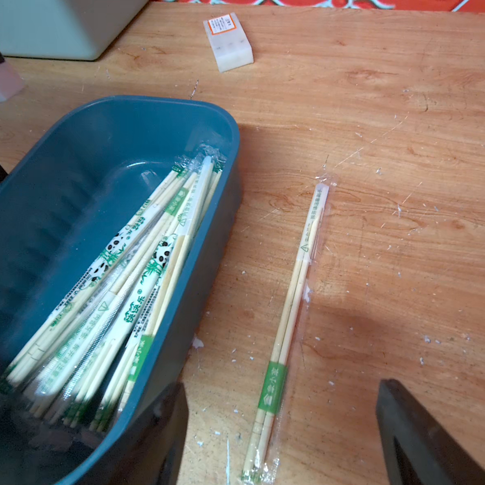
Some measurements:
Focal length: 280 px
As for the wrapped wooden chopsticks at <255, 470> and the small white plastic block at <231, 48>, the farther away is the small white plastic block.
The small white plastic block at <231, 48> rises 19 millimetres from the work surface.
